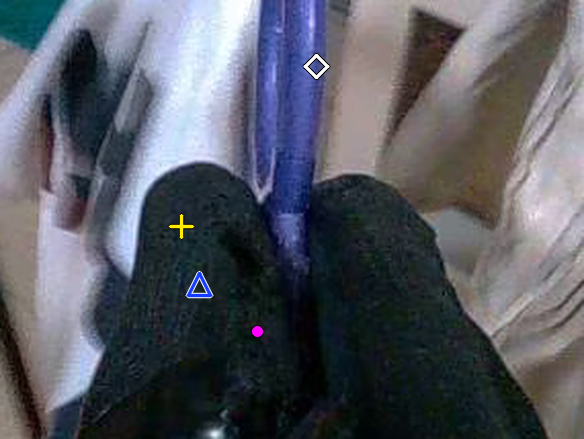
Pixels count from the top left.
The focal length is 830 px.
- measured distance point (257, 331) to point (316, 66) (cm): 3.6
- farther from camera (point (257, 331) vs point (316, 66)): point (316, 66)
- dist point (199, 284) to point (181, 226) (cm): 1.0
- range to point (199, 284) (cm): 7.1
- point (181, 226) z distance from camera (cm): 7.9
